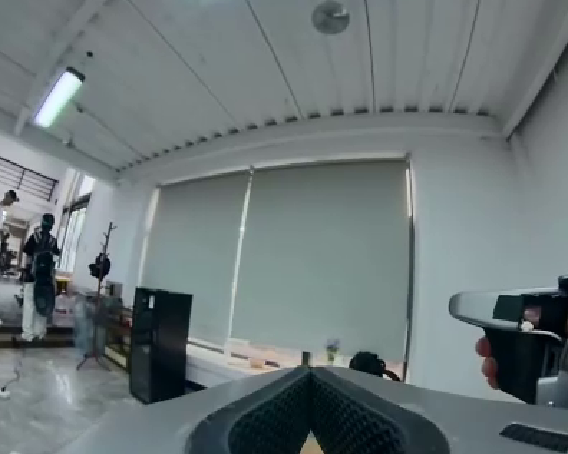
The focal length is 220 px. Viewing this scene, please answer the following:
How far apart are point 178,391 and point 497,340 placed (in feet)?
7.734

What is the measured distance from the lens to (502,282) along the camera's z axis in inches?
45.48

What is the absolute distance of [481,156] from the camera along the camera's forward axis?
1.501 metres

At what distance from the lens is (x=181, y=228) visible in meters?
2.784

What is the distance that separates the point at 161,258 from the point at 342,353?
2.564m

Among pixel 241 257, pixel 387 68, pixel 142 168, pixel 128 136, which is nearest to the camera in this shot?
pixel 387 68

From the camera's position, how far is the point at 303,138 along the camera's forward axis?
2.177m

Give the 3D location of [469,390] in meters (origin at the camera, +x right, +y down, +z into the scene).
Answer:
(1.374, 1.175, 0.991)

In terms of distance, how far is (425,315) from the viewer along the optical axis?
1.322 metres

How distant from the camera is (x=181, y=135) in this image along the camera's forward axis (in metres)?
2.565

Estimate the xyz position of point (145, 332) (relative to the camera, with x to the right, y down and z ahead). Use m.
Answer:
(-1.198, 0.857, 1.559)

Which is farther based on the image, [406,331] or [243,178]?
[243,178]

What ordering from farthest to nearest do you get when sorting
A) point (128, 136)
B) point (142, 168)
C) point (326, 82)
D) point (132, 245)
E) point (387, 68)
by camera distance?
point (142, 168)
point (132, 245)
point (128, 136)
point (326, 82)
point (387, 68)

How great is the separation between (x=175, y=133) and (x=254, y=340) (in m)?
2.564

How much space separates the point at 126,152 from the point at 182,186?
1.075 meters

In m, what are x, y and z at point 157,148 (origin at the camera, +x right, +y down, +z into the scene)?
(-1.768, -1.135, 2.834)

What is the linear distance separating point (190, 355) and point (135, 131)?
107.82 inches

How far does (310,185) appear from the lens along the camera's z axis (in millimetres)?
2241

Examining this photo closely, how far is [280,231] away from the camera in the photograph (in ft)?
7.239

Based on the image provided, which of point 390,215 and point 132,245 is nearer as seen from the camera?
point 390,215

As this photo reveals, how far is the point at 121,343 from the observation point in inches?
91.41

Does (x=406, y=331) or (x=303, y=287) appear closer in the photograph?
(x=406, y=331)

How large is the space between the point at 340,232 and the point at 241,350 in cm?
155.9
